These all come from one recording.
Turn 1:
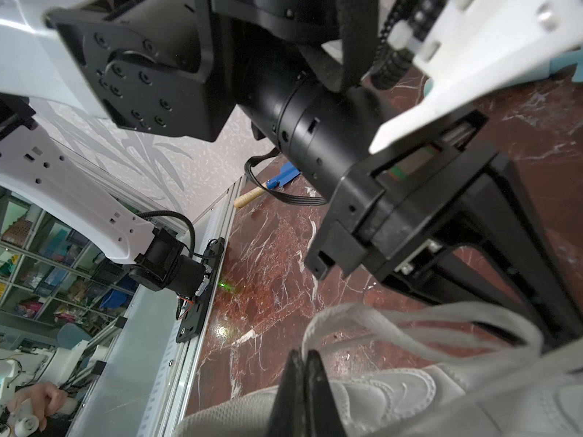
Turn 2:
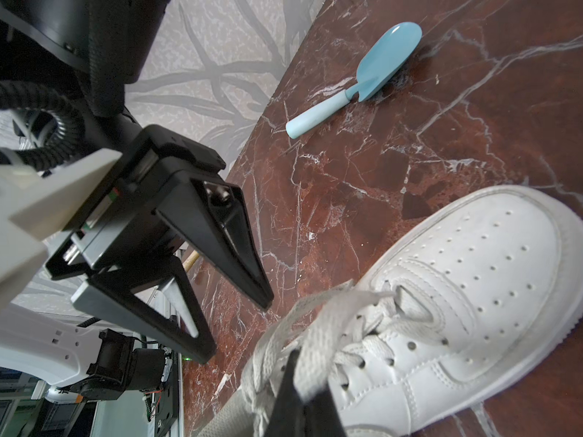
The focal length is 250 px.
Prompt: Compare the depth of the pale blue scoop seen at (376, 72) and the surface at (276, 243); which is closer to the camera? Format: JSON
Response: {"result": "pale blue scoop seen at (376, 72)"}

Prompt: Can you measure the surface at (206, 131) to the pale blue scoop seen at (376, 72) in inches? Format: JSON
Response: {"result_in": 17.6}

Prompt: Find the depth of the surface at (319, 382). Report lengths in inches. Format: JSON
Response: {"result_in": 2.9}

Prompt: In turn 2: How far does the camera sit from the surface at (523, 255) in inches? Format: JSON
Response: {"result_in": 4.3}

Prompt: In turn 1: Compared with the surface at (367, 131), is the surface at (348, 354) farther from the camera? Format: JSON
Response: {"result": true}

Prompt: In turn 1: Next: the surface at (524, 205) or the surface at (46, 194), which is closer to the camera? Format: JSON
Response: {"result": "surface at (524, 205)"}

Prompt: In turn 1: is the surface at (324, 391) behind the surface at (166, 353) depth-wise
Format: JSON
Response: {"result": false}

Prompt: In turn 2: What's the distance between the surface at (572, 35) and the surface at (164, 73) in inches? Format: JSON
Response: {"result_in": 24.4}

